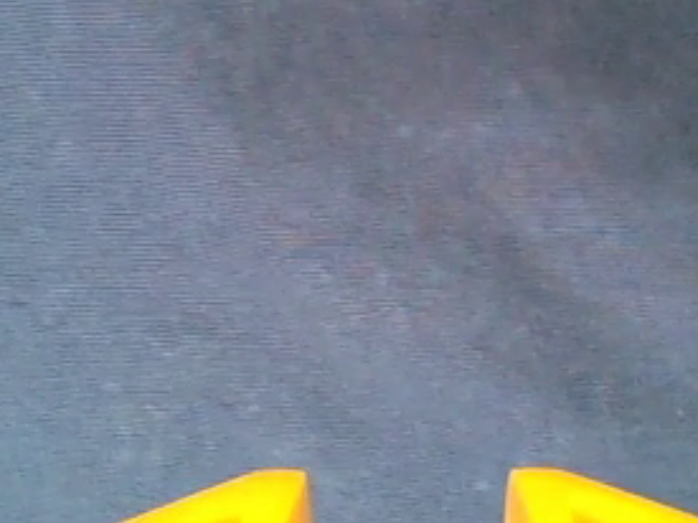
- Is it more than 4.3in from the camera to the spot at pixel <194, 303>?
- yes
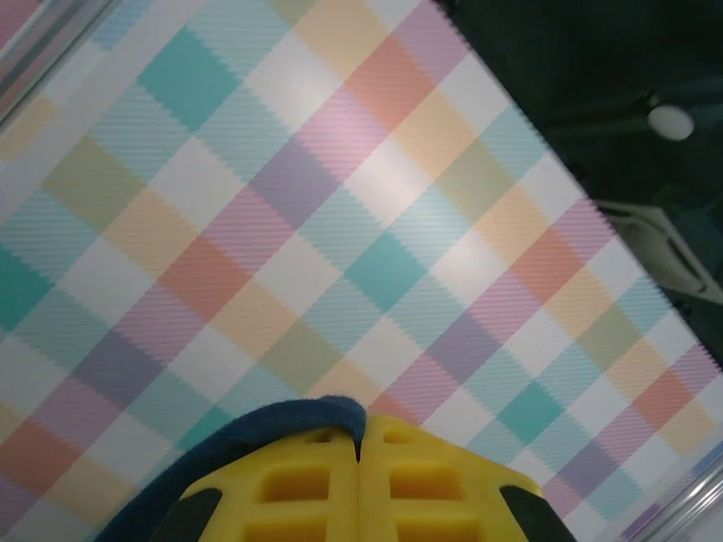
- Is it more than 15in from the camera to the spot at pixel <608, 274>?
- yes
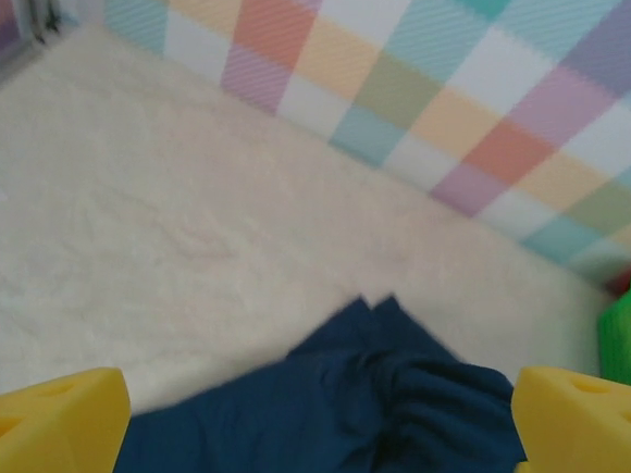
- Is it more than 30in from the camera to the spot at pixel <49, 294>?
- no
